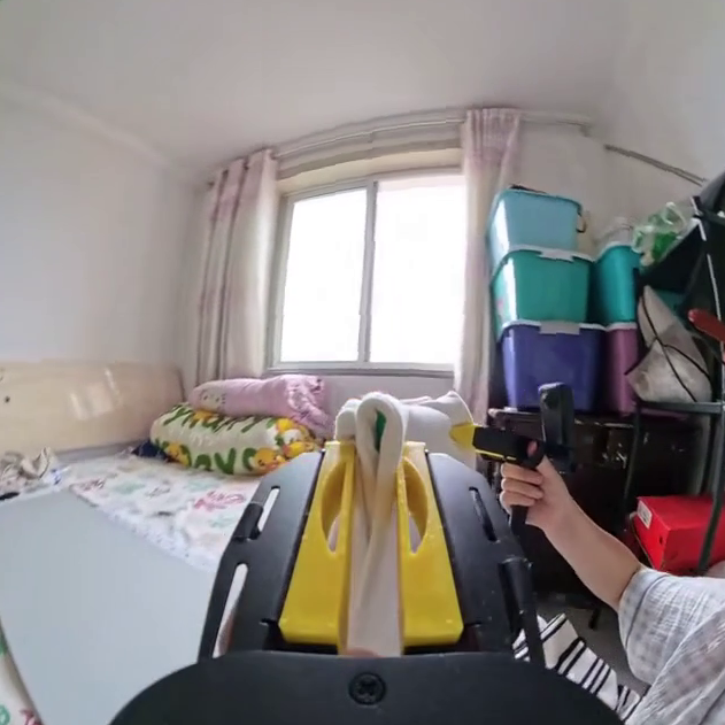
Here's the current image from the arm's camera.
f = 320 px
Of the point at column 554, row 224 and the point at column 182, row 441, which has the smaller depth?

I'd say the point at column 554, row 224.

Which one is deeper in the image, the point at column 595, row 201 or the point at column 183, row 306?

The point at column 183, row 306 lies farther out.

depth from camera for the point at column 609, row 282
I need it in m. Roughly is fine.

Close to 1.4 metres.

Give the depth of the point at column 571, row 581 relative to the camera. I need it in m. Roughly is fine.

Roughly 1.2 metres from the viewpoint.

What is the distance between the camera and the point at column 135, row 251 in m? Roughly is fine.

The camera is 2.7 metres from the point at column 135, row 251.

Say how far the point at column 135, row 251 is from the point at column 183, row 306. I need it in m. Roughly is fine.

I get 0.8 metres.

